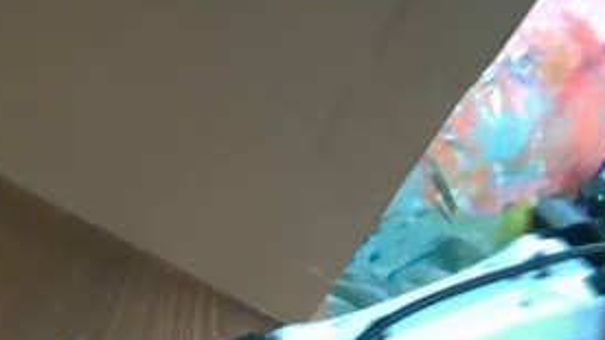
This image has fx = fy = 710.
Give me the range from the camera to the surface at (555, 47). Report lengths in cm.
I'd say 229.2 centimeters.
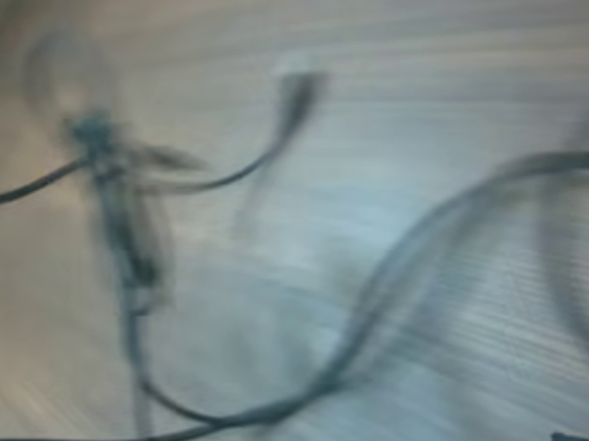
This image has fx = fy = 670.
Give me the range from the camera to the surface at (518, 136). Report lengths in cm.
I'd say 30.4 centimeters.
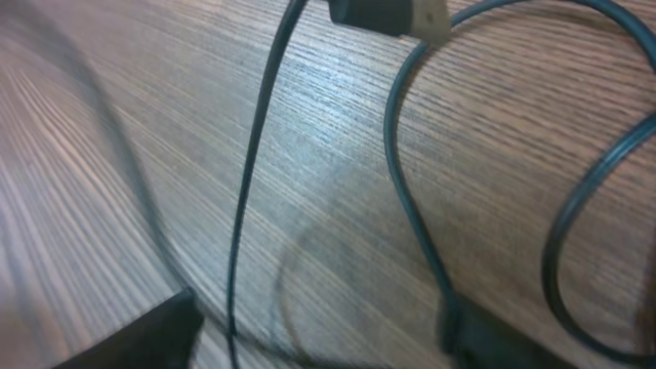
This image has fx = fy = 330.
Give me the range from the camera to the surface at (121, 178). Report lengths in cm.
I'd say 23.4 centimeters.
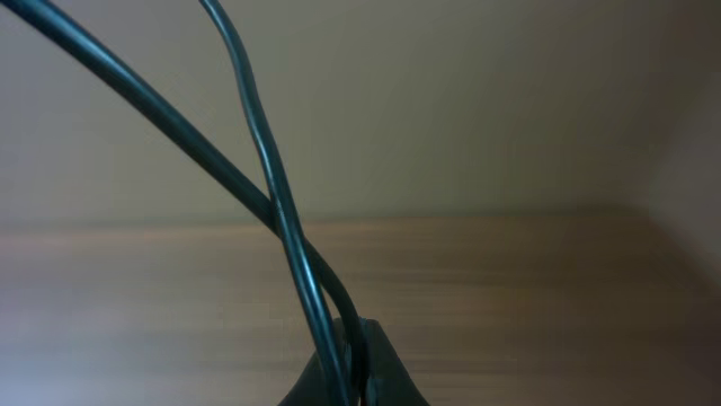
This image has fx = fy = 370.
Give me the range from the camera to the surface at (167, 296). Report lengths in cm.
I'd say 47.0 centimeters.
